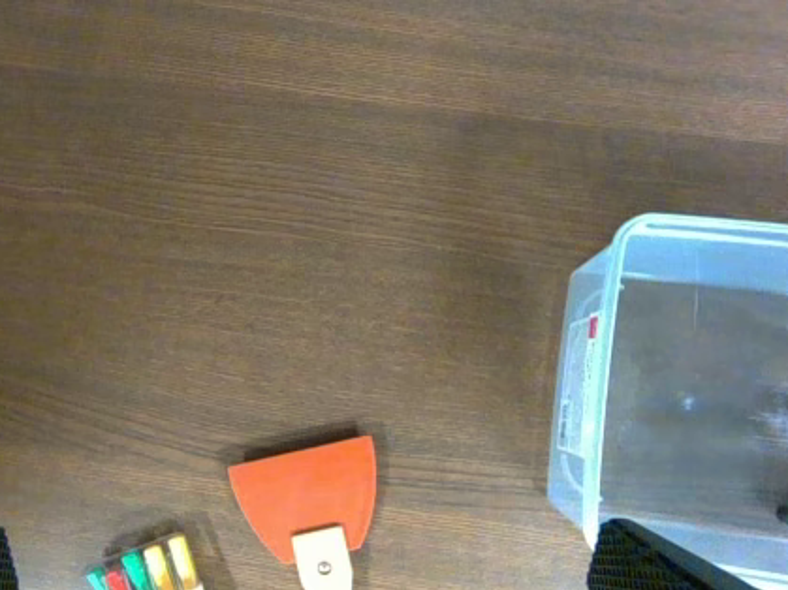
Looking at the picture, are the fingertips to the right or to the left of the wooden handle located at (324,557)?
left
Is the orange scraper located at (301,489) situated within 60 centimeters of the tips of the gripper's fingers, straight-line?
yes
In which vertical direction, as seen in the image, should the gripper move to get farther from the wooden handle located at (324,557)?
up
